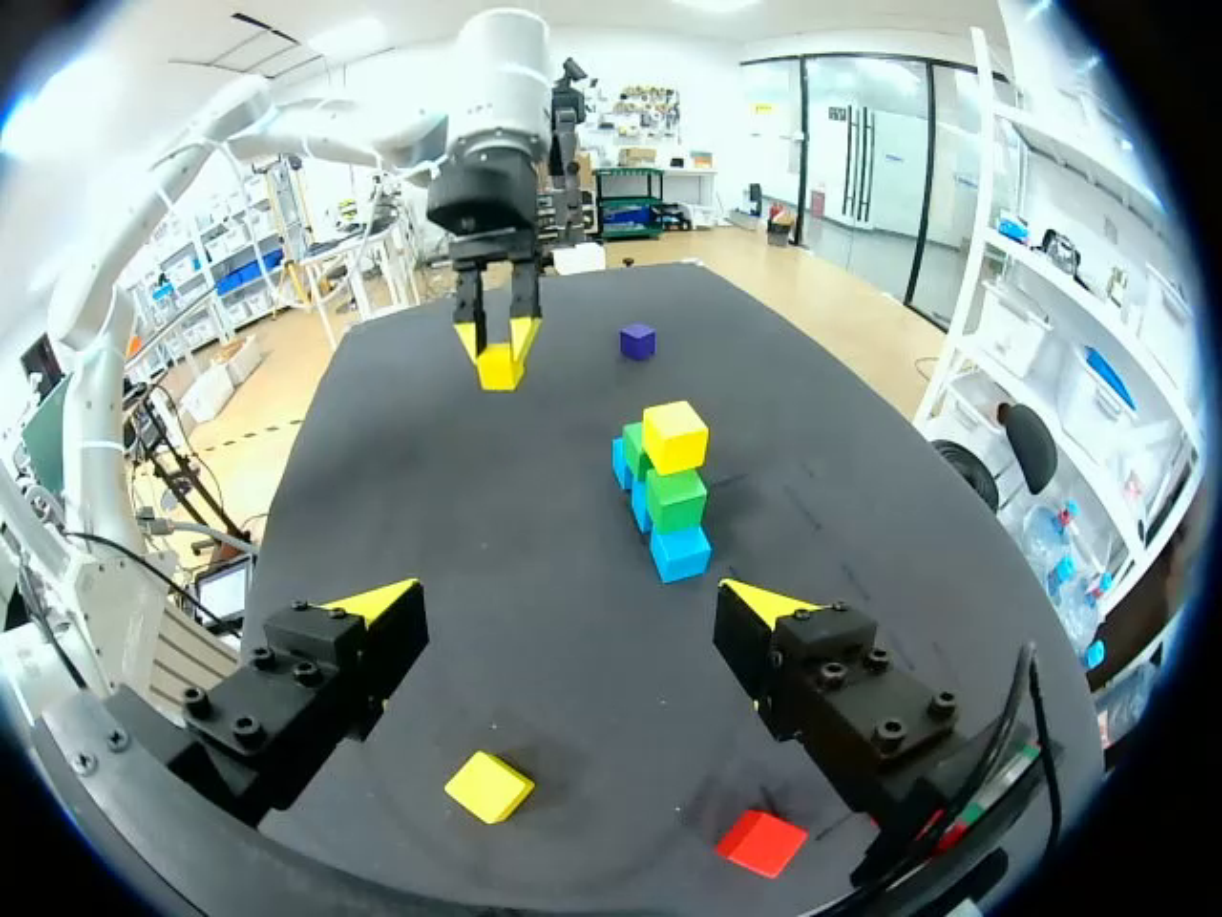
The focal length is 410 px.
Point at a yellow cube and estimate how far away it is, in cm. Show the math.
Position in the image: (676, 434)
Opposite edges: (667, 403), (683, 468)
Span in the image = sqrt((683 - 667)^2 + (468 - 403)^2) = 67 px
Actual span ≈ 4.0 cm
Depth = focal length * actual span / span in the image = 410 * 4.0 / 67 = 24.5 cm
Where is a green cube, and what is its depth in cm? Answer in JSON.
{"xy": [676, 497], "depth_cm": 22.9}
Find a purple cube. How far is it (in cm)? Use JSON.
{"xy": [638, 339], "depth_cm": 43.7}
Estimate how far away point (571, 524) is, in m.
0.29
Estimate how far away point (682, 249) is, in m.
3.37
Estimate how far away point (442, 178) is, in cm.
23.3
